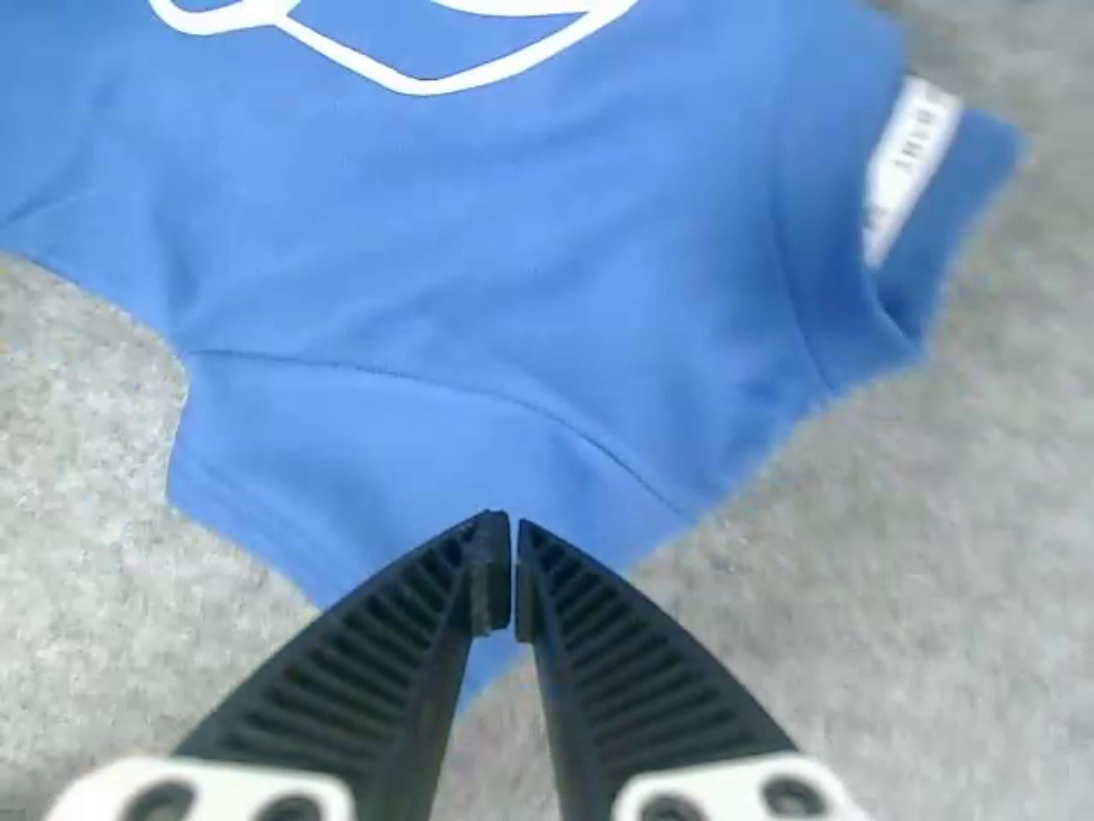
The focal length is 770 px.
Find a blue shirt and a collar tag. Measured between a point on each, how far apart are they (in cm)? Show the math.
Blue shirt: pixel (496, 259), depth ≈ 19.9 cm
Collar tag: pixel (896, 153), depth ≈ 18.8 cm
Offset in the image plane ≈ 10.1 cm
Depth offset = 19.9 - 18.8 = 1.1 cm
Straight-line distance = sqrt(offset in the image plane^2 + depth offset^2) = sqrt(10.1^2 + 1.1^2) = 10.2 cm
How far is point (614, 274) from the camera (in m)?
0.200
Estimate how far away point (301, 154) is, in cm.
18.8
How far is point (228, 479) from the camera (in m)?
0.223
